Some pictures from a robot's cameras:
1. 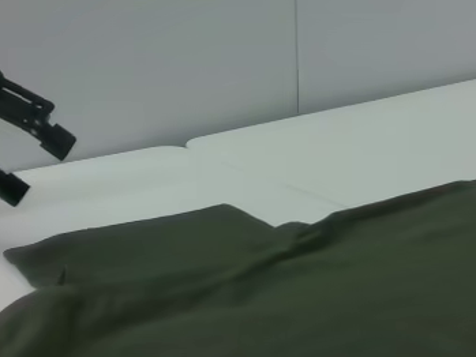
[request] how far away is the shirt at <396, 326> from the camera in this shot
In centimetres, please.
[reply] 46.6
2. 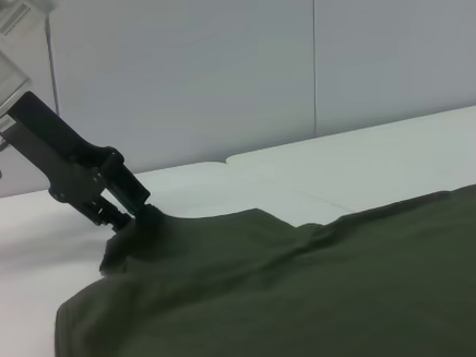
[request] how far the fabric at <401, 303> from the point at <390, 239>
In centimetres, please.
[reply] 12.3
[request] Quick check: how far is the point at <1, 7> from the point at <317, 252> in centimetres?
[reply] 34.4
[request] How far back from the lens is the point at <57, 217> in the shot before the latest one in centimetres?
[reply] 68.3
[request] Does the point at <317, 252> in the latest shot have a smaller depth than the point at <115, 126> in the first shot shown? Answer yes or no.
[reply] Yes
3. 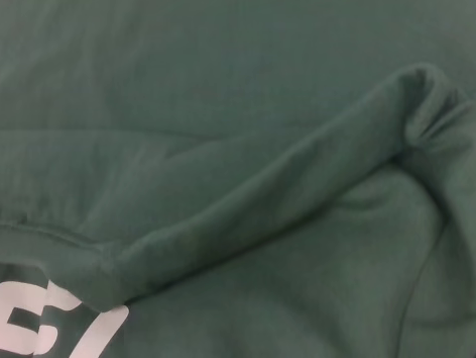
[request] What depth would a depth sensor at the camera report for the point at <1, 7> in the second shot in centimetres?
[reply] 58.1
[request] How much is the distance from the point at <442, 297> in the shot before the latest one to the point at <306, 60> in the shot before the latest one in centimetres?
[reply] 56.9
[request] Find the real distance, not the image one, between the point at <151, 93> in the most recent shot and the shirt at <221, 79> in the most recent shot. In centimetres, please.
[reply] 4.1
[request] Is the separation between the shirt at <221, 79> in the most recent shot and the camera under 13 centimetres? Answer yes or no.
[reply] No
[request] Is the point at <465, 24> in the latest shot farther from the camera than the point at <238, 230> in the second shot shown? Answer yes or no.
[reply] No
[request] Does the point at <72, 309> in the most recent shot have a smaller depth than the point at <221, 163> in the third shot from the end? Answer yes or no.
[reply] Yes
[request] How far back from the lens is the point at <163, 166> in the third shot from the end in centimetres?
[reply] 81.7
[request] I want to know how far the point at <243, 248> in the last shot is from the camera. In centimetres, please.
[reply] 25.1
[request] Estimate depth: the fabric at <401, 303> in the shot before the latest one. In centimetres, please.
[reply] 46.7
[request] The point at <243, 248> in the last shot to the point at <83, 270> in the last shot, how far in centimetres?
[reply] 6.8
